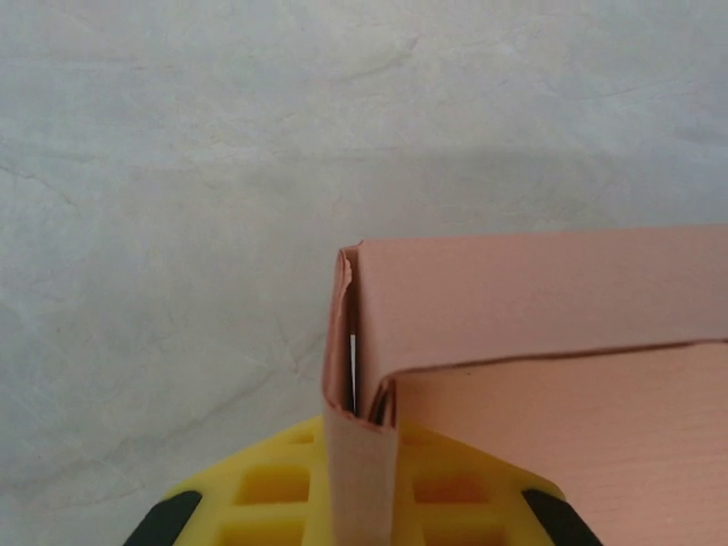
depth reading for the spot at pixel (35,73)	23.5 cm
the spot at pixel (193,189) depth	21.3 cm
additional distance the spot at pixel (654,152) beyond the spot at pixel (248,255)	3.7 cm
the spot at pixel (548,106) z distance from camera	24.7 cm
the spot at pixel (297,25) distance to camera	25.9 cm
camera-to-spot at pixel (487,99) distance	24.6 cm
